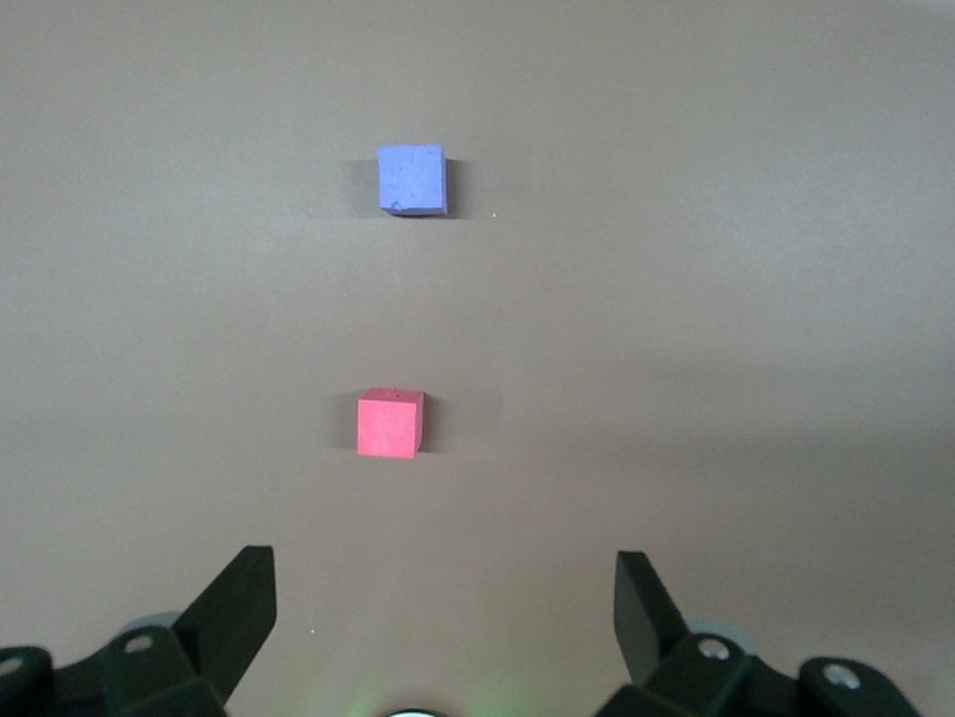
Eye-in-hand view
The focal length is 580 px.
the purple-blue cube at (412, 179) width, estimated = 6.4 cm
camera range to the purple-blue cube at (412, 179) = 55.9 cm
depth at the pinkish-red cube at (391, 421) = 59.3 cm
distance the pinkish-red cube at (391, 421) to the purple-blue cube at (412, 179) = 24.1 cm
